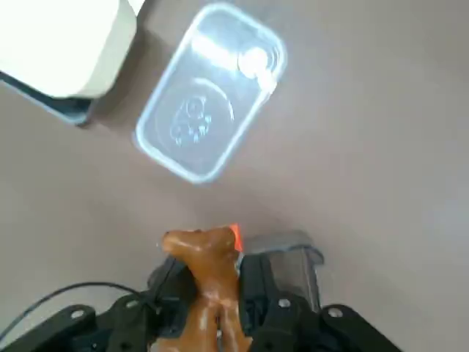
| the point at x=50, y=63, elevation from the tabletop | 4 in. |
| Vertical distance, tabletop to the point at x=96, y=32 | 4 in. |
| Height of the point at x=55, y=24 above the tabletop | 4 in. |
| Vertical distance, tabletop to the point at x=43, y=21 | 4 in. |
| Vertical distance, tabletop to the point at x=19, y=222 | 0 in. |
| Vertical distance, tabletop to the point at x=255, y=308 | 9 in. |
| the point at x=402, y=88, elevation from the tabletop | 0 in. |
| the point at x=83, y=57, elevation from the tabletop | 4 in. |
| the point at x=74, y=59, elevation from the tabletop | 4 in. |
